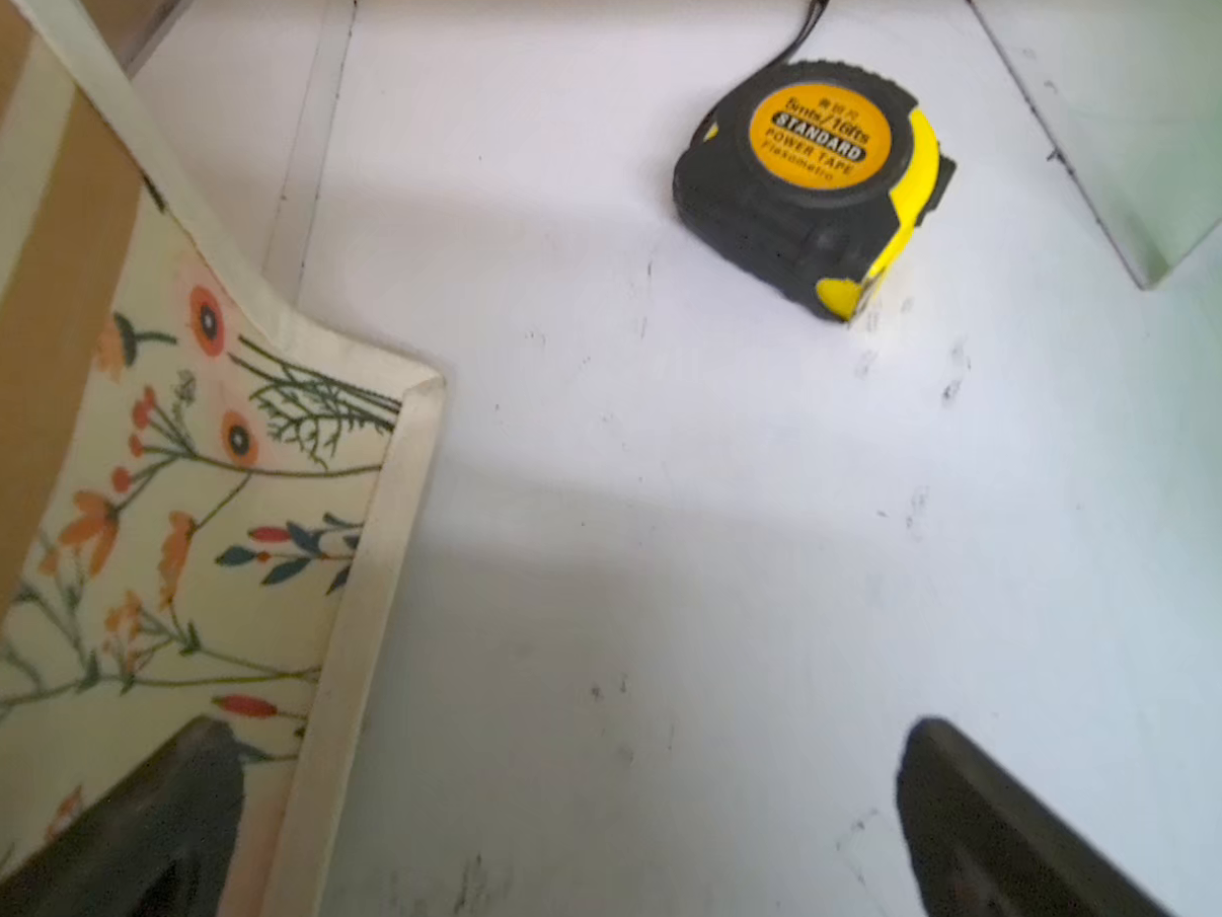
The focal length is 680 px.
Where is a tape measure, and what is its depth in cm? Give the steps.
Pixel: (813, 171)
Edges: (737, 264), (897, 85)
Size in pixels = sqrt((897 - 737)^2 + (264 - 85)^2) = 240 px
Physical size: about 7.1 cm
Depth = focal length * physical size / size in pixels = 680 * 7.1 / 240 = 20.1 cm
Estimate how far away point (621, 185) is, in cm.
24.1
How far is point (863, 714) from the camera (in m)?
0.156
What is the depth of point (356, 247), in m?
0.231
